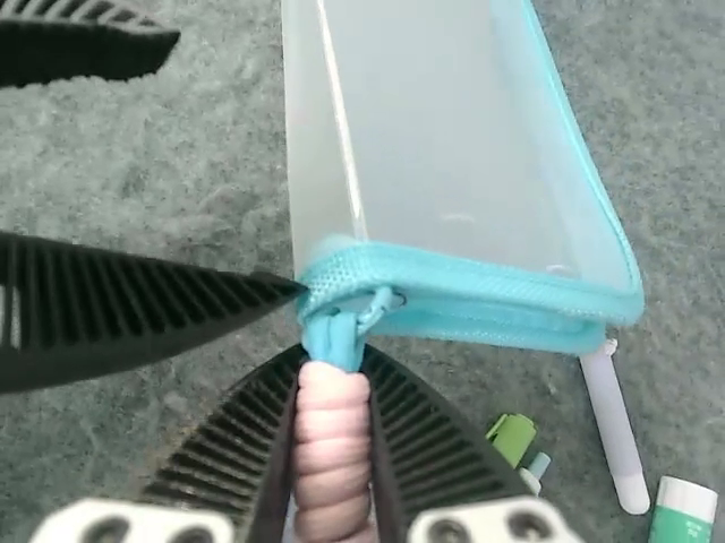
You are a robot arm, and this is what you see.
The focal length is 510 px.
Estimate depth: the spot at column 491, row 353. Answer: Its depth is about 0.218 m.
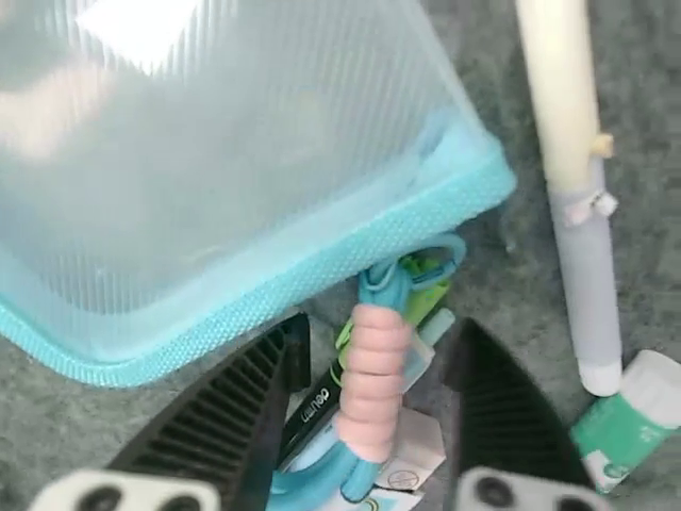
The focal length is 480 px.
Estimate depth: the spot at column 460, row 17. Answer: Its depth is about 0.104 m.
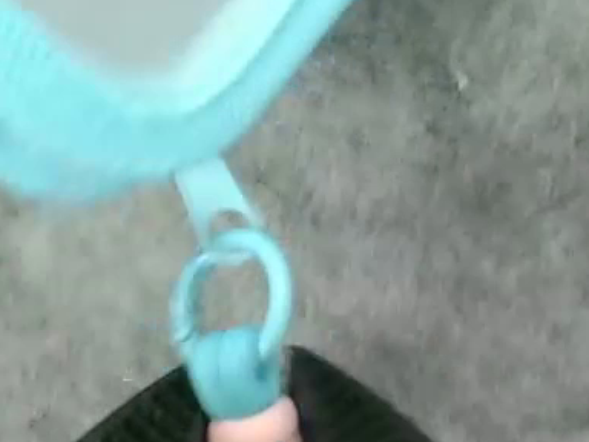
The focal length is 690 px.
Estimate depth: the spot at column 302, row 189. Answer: Its depth is about 0.192 m.
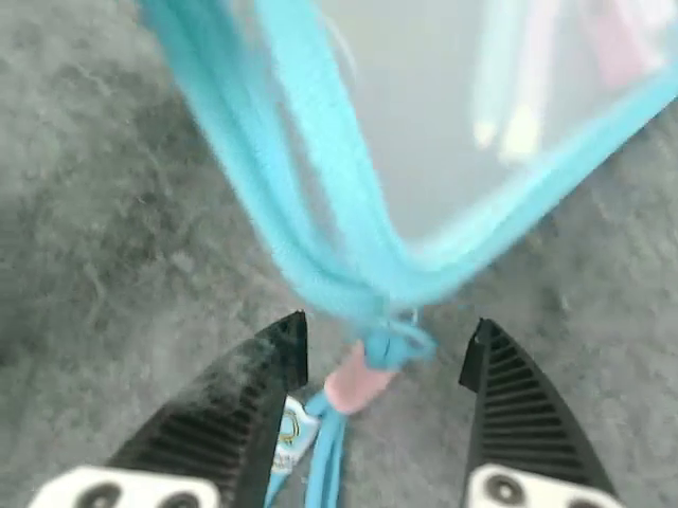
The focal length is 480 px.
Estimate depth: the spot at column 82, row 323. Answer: Its depth is about 0.177 m.
